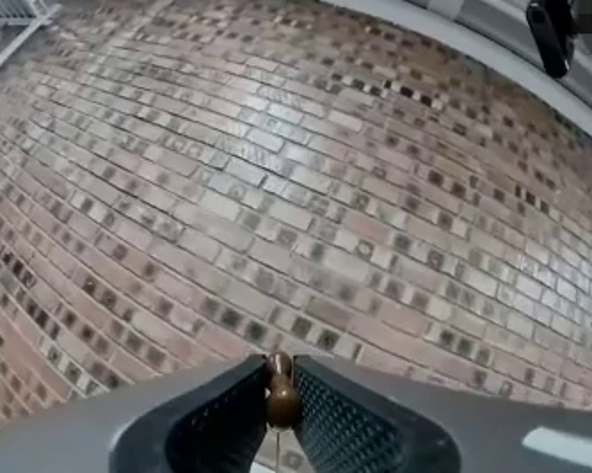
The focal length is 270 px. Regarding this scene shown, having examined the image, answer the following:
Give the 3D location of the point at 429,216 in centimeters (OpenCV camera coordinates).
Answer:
(37.5, -5.6, 72.0)

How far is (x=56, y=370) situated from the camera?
54.3 cm

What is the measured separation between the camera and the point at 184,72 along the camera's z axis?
0.842 metres

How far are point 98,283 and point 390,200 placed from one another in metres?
0.839

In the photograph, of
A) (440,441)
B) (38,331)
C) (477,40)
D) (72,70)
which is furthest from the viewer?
(477,40)

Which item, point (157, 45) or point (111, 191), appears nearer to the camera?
point (111, 191)

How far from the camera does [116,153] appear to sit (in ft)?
2.411

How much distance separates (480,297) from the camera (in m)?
0.663

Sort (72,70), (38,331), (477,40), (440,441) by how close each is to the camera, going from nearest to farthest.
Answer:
(440,441) → (38,331) → (72,70) → (477,40)

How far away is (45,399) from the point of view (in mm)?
516

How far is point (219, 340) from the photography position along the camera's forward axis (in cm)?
60.5

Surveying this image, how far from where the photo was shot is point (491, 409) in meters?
0.055

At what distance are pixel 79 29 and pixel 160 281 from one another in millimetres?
1517

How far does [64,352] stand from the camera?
1.840 feet

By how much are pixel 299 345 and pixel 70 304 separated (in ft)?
2.106

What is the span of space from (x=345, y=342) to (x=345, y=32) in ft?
3.701

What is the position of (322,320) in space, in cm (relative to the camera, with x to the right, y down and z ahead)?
(6.5, 20.3, 63.1)

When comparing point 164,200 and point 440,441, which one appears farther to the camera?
point 164,200

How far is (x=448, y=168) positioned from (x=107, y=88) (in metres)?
1.257

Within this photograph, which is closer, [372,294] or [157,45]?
[372,294]

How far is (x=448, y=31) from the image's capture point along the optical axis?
992 millimetres

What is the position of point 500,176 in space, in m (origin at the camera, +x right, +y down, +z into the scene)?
(0.681, -0.193, 0.775)

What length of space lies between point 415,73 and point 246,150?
70.8 cm
